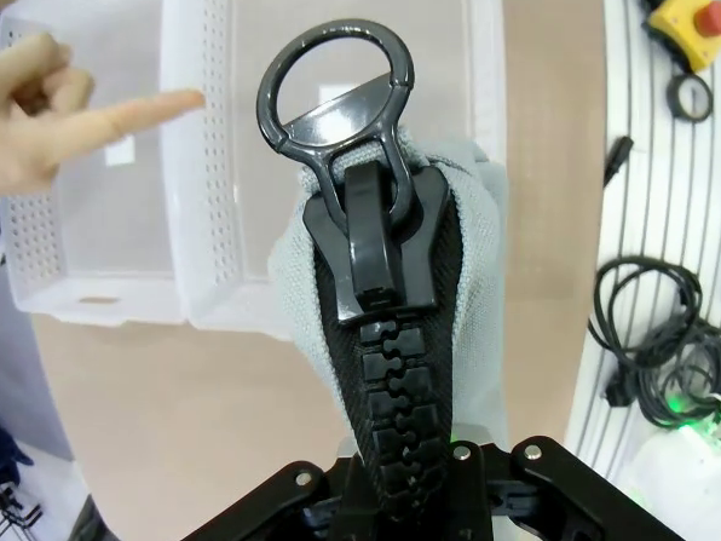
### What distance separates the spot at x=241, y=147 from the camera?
~33.4 centimeters.

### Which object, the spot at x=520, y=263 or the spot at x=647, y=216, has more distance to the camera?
The spot at x=647, y=216.

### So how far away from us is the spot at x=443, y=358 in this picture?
~9.2 centimeters.

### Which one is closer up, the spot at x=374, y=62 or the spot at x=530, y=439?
The spot at x=530, y=439.

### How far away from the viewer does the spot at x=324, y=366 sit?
~9.9 centimeters.

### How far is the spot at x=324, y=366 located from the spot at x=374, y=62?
~26.9 centimeters.

